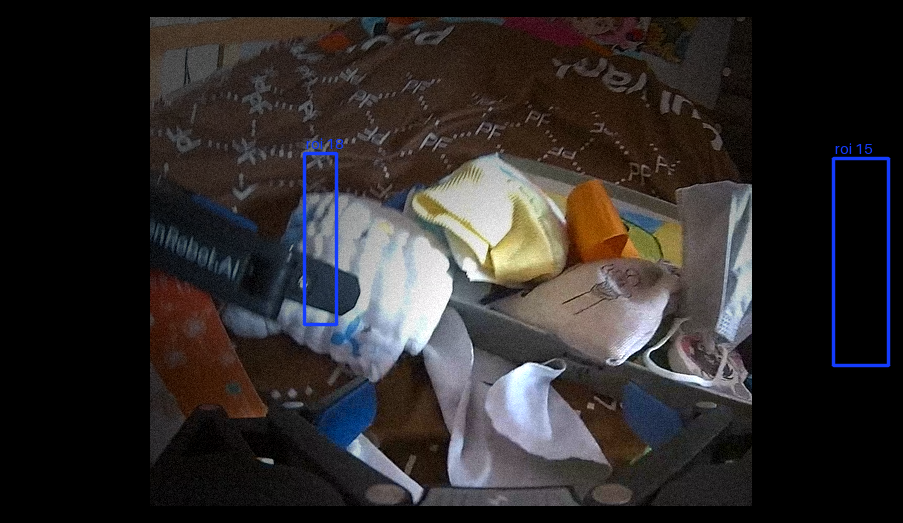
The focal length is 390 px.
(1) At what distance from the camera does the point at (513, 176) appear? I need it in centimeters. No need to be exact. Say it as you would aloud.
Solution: twenty-five centimetres
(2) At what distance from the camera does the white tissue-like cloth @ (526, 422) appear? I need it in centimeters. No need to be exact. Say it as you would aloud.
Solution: sixteen centimetres
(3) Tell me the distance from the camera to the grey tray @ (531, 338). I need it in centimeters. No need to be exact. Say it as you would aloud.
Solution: twenty centimetres
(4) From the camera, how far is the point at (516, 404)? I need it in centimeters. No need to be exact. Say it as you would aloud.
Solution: sixteen centimetres
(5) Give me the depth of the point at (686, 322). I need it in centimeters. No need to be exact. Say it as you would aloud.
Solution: twenty-one centimetres
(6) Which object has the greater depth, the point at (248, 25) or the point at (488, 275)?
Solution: the point at (248, 25)
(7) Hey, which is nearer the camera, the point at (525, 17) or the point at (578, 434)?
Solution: the point at (578, 434)
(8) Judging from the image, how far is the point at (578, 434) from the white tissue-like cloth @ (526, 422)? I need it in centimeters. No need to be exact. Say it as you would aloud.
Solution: three centimetres
